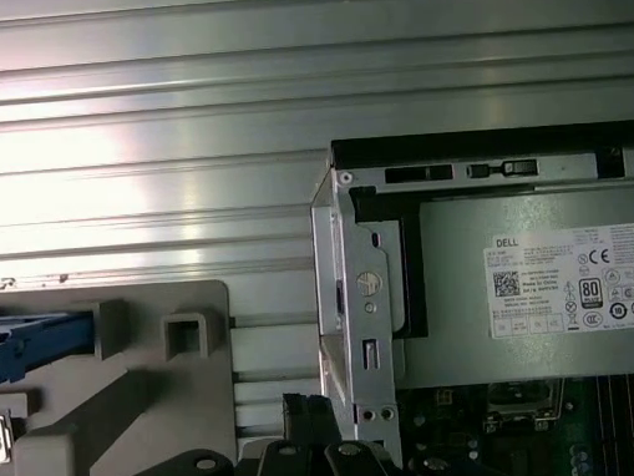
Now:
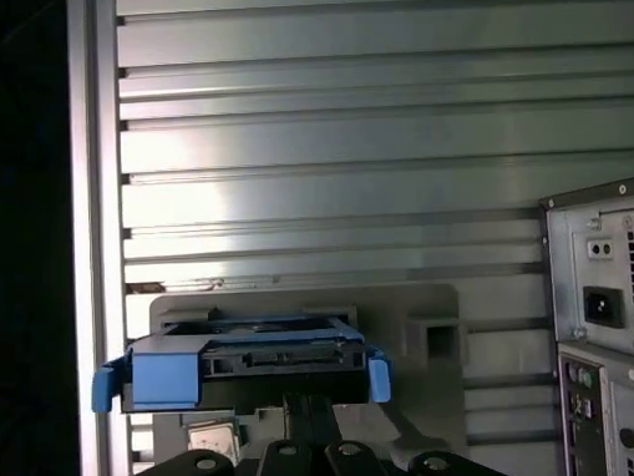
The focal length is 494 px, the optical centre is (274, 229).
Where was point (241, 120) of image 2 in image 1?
[25, 126]
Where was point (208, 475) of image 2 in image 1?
on the gripper
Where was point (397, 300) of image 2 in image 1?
[169, 297]
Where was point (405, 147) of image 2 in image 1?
[180, 148]
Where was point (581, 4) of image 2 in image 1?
[355, 2]
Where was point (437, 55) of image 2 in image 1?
[213, 57]
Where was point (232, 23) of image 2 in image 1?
[17, 33]
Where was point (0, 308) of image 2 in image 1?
out of view
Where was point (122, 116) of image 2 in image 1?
out of view
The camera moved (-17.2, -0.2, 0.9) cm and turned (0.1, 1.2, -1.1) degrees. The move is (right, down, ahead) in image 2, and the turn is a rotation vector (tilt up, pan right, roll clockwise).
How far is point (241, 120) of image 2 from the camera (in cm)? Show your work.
In image 1: (25, 126)
Lens distortion: small
Corrected for the turn = (25, 126) rotated by (-0.1, -1.2, 1.1) degrees = (14, 121)
Parallax in x = 14 - 241 = -227 px
Pixels from centre = 14 - 274 = -260 px
Depth = (focal length * move right - pixels from centre * move ahead) / parallax = (494 * (-17.2) - (-260) * 0.9) / (-227) = (-8496.8 - (-234)) / (-227) = -8262.8 / (-227) = 36.4 cm
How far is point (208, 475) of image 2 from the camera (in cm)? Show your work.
In image 1: it moves with the camera, so can't triangulate
Estimated depth ~ 9.9 cm
